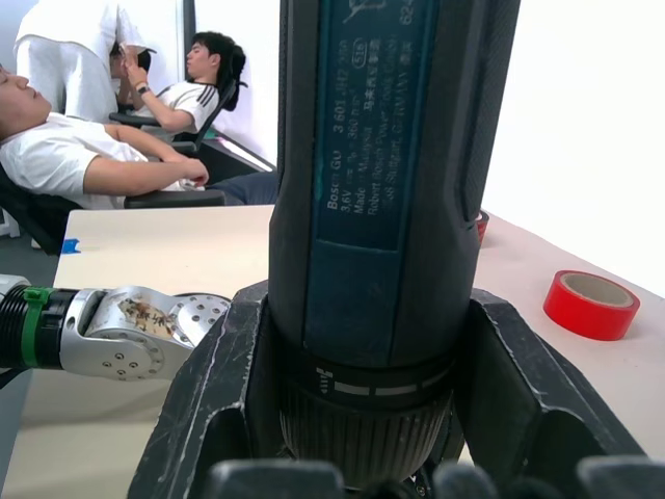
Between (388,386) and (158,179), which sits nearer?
(388,386)

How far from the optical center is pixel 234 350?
2.49 inches

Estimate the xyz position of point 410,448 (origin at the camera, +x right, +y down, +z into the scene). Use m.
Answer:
(0.015, 0.039, 0.079)

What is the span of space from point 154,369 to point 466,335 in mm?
261

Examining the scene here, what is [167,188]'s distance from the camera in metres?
1.08

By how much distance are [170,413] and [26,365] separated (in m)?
0.29

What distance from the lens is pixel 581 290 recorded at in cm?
54.3

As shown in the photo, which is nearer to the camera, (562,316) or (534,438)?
(534,438)

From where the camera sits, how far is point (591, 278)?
54.8cm

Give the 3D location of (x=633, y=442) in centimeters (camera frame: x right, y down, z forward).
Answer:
(4.1, 2.6, 5.5)

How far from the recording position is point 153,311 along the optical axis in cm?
29.1

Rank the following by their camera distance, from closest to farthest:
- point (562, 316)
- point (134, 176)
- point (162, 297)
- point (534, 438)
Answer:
point (534, 438), point (162, 297), point (562, 316), point (134, 176)

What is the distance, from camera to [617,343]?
1.609ft

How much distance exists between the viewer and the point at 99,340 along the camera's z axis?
266 mm

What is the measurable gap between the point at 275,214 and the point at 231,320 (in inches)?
0.79

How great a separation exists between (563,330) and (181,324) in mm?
450

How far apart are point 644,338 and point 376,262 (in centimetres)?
59.9

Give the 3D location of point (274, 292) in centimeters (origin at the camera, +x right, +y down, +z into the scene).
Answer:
(-1.0, 0.8, 7.1)

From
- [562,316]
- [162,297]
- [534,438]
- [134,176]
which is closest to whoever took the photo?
[534,438]

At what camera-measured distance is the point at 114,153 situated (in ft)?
3.51

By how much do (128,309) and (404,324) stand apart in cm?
26.9

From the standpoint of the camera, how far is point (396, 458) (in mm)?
79

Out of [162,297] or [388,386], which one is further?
[162,297]
